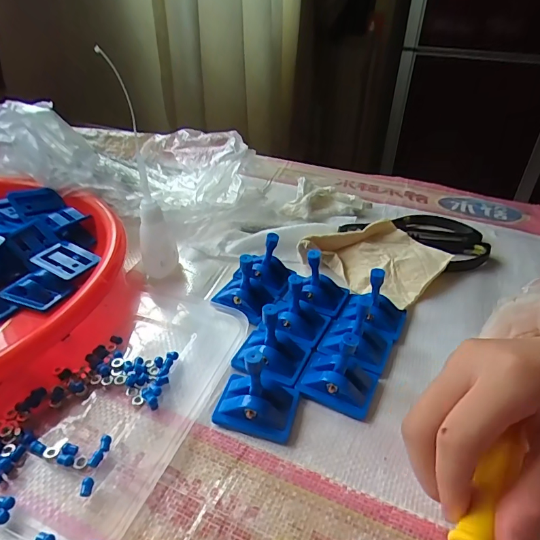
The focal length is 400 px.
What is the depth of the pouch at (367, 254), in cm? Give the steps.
Edge pixels: (302, 238), (416, 301)
Real span ≈ 11.2 cm
Span in pixels = √((416 - 302)² + (301 - 238)²) = 130 px
Depth = focal length · real span / span in pixels = 400 · 11.2 / 130 = 34.5 cm
